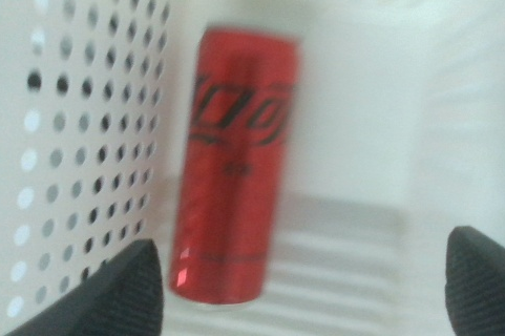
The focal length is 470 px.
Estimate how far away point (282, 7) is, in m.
0.288
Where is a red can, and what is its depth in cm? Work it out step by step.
Position in the image: (236, 158)
Opposite edges: (217, 303), (252, 31)
Span in the image = sqrt((252 - 217)^2 + (303 - 31)^2) = 274 px
Actual span ≈ 13.6 cm
Depth = focal length * actual span / span in the image = 470 * 13.6 / 274 = 23.3 cm
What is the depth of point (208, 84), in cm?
23.6
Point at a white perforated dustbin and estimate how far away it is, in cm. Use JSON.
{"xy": [72, 116], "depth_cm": 21.2}
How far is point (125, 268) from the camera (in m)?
0.096
